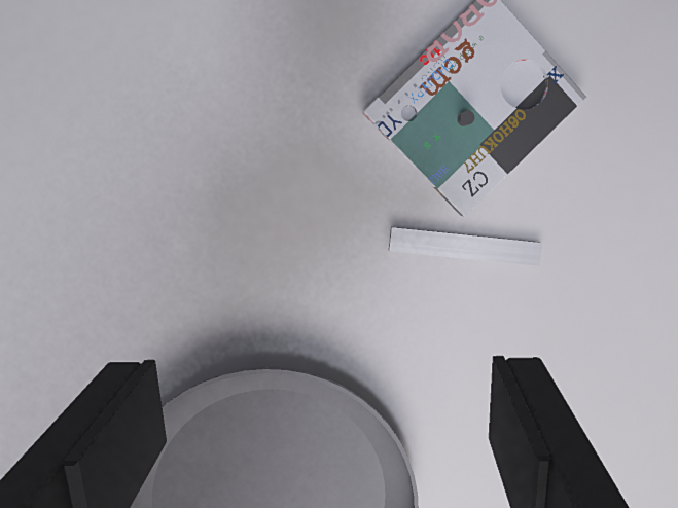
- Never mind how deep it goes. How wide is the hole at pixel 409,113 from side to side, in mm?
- 7 mm
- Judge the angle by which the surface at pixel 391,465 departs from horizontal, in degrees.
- 30 degrees
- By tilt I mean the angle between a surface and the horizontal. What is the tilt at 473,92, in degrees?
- 0 degrees
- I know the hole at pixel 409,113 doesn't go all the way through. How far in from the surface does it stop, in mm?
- 4 mm
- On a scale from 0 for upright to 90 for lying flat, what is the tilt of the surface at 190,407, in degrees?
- 62 degrees
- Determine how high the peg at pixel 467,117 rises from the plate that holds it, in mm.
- 7 mm
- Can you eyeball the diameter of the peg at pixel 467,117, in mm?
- 6 mm
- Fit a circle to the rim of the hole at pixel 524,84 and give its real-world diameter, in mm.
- 22 mm
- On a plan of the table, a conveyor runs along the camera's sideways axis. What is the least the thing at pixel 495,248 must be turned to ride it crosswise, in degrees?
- 80 degrees
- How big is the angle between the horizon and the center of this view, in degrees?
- 82 degrees
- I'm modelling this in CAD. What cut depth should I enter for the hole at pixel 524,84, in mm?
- 3 mm
